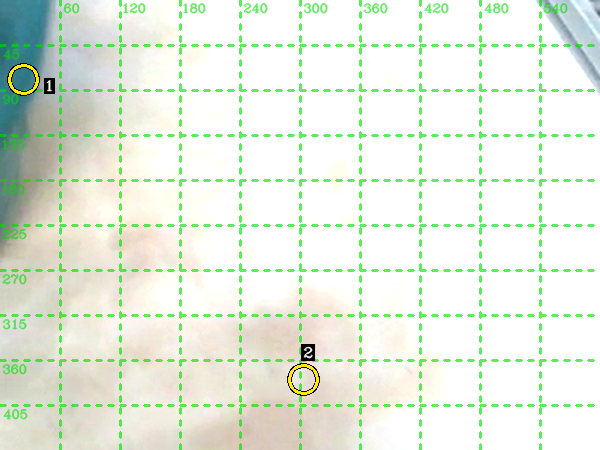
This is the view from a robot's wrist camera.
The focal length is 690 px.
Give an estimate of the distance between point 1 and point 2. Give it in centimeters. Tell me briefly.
Roughly 10.5 centimetres.

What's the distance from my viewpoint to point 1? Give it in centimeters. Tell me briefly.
12.9 centimetres from the camera.

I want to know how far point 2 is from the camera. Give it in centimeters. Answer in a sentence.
That's 18.4 centimetres.

